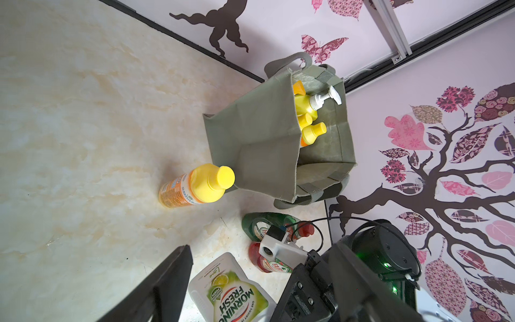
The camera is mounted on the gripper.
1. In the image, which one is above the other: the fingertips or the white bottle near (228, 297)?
the fingertips
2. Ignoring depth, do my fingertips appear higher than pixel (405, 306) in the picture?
yes
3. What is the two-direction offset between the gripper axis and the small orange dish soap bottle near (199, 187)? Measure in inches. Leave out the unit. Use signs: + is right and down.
(-3.2, +2.4)
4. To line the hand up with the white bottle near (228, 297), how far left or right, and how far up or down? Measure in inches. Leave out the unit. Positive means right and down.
(-1.8, +8.1)
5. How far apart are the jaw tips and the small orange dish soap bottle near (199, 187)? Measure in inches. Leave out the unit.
6.8
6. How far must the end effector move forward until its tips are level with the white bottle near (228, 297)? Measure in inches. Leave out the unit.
3.3
